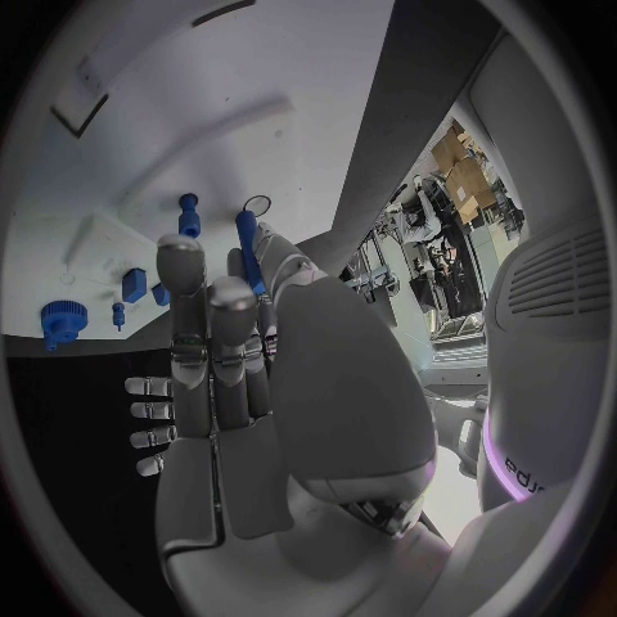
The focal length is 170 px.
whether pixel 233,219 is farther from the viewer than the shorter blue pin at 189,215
Yes
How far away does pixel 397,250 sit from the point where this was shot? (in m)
3.095 m
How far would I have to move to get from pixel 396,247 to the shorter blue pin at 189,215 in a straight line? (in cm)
368.6 cm
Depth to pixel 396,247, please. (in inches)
121.8 in
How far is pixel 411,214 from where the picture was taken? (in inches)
94.4 in
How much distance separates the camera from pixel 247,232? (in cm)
11.5 cm
